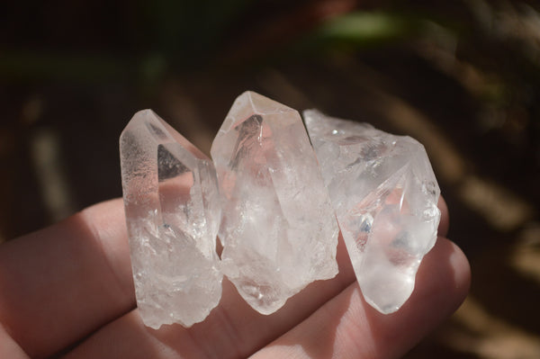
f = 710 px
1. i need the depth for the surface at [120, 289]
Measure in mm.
~134 millimetres
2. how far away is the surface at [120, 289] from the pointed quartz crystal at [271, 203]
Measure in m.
~0.034 metres
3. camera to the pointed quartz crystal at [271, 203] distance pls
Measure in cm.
~12.5 centimetres
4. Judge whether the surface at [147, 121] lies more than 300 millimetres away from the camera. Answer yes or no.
no
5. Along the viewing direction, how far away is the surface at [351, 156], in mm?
~129 millimetres
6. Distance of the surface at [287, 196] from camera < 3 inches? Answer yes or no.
no
